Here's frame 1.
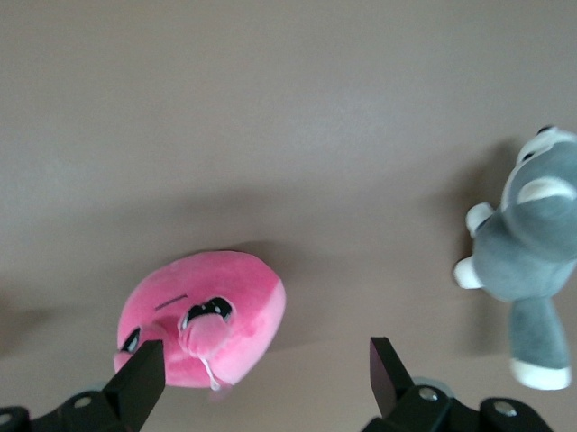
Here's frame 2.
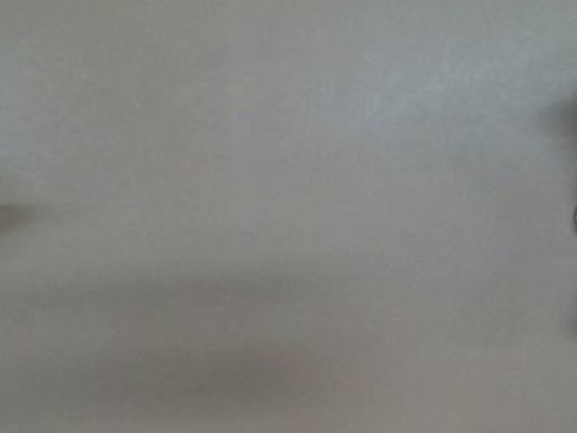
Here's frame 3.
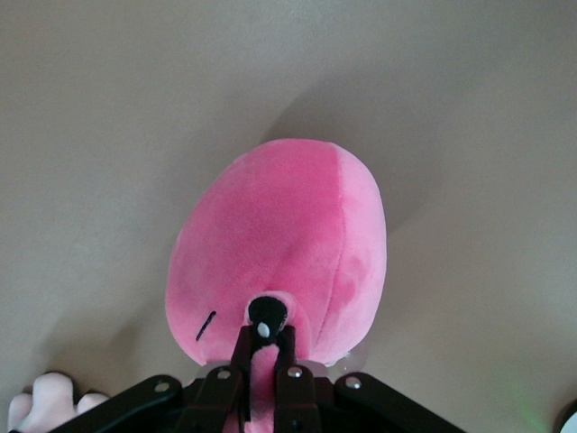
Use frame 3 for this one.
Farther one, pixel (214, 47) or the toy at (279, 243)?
Pixel (214, 47) is the more distant one.
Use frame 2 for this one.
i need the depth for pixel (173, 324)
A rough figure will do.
The depth is 66 cm.
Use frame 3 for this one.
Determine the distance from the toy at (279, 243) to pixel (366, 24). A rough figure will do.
About 21 cm apart.
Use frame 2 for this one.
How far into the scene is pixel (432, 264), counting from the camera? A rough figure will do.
Looks like 63 cm.
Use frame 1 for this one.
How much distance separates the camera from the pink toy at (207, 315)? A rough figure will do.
Depth: 28 cm.
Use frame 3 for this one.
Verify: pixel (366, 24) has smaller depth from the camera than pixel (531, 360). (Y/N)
Y
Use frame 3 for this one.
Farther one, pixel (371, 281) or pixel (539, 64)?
It's pixel (539, 64).
